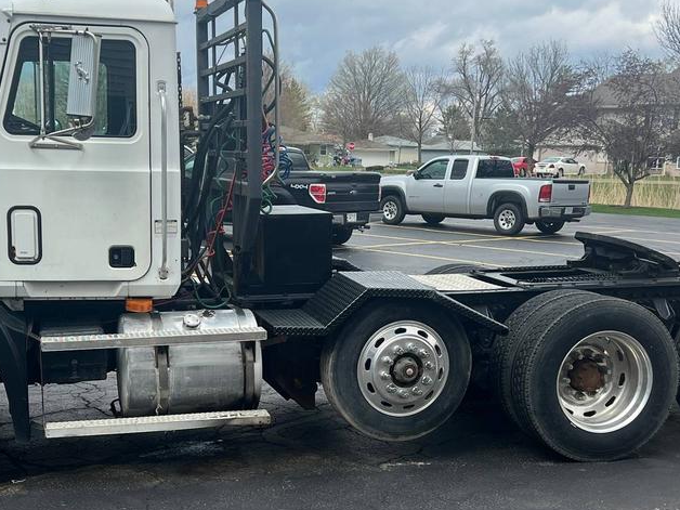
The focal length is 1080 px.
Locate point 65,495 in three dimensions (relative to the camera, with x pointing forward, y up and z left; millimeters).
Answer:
(6200, -1419, 1624)

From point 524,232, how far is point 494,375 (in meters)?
22.0

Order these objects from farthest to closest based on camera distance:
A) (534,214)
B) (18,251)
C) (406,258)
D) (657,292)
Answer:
(534,214), (406,258), (657,292), (18,251)

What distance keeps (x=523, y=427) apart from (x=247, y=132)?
2643 mm

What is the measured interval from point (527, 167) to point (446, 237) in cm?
567

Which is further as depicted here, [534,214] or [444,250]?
[534,214]

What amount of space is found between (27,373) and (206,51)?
9.29 ft

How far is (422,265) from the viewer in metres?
19.2

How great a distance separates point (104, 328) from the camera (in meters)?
6.73

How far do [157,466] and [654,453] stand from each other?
11.3 ft

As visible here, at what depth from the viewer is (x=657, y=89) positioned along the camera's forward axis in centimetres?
4823

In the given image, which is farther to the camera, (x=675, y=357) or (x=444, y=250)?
(x=444, y=250)

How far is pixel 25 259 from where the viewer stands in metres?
6.30

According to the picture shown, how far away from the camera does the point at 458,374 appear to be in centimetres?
710

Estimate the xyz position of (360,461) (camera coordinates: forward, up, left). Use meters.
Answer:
(7.13, -1.38, -0.13)

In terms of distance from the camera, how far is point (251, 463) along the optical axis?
7012 millimetres

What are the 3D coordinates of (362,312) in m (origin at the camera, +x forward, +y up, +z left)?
(6.92, -0.37, -0.14)

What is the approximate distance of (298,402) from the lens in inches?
297

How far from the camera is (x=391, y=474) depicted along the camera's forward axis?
6.86 meters

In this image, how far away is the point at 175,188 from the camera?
663 cm

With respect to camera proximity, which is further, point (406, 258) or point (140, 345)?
point (406, 258)

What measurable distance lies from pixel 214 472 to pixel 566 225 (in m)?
26.0

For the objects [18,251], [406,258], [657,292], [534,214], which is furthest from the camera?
[534,214]
